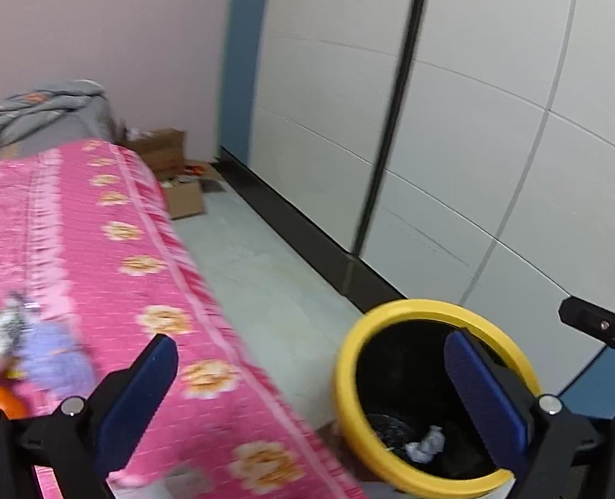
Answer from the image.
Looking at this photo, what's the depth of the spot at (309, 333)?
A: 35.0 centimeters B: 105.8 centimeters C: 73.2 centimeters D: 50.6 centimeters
B
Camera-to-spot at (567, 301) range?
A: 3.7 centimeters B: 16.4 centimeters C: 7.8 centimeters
B
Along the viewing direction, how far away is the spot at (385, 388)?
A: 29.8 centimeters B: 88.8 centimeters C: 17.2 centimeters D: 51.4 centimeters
D
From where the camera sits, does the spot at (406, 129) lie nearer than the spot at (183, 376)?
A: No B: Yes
A
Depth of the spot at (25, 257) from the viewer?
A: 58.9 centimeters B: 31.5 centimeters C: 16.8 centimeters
B
